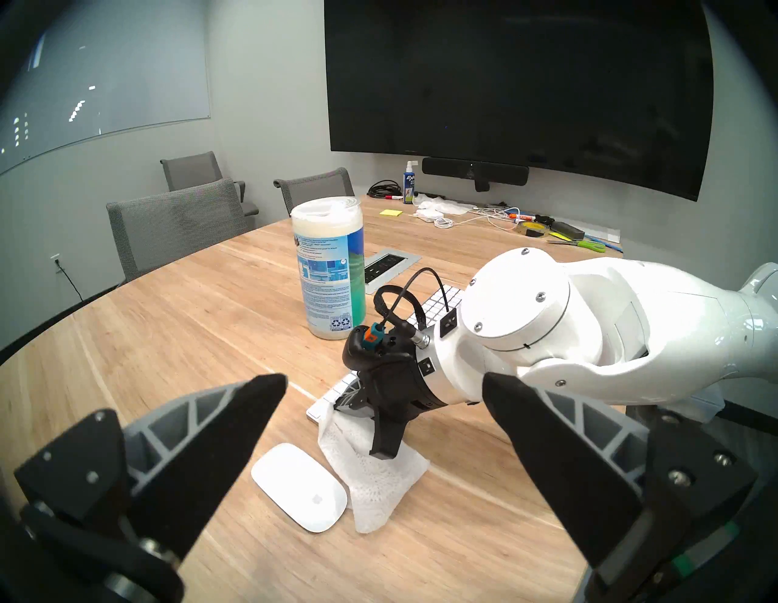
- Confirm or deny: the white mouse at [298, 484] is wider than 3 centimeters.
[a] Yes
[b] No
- a
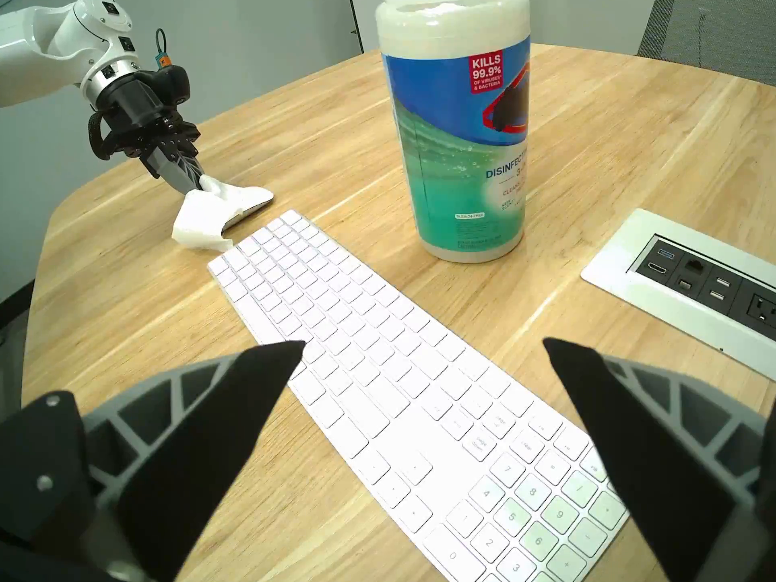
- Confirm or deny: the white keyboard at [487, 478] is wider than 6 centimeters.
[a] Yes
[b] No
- a
